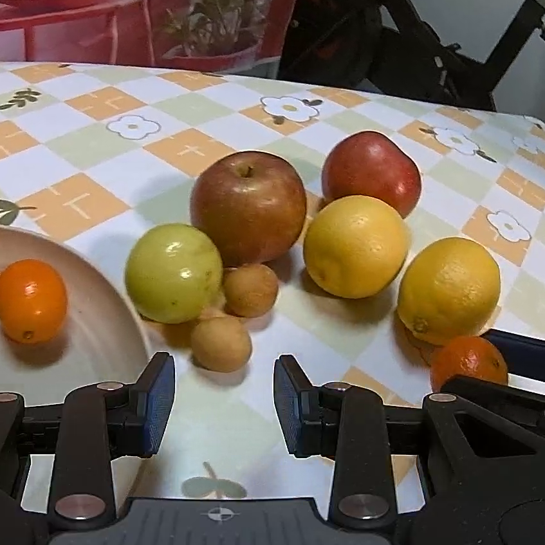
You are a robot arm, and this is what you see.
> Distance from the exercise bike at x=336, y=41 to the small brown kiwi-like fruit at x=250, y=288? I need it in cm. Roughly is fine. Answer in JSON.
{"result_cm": 129}
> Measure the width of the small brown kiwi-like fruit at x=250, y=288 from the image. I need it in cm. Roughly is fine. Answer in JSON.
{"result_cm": 3}
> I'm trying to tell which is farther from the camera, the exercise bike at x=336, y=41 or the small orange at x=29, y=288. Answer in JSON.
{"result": "exercise bike"}
